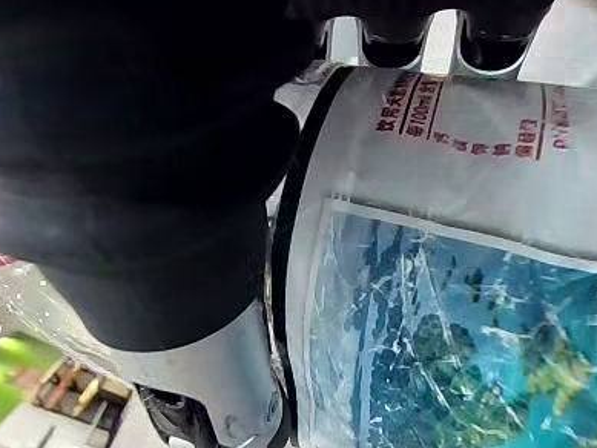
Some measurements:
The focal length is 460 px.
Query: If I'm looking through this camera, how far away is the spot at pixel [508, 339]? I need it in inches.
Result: approx. 3.0 inches
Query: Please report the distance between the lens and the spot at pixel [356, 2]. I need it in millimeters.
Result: approx. 69 millimeters
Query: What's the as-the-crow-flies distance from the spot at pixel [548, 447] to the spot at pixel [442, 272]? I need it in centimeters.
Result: approx. 3.5 centimeters
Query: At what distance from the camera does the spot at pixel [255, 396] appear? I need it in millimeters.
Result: approx. 82 millimeters
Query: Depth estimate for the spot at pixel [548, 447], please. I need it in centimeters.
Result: approx. 7.7 centimeters
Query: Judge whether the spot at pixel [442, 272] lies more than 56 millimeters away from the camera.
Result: yes
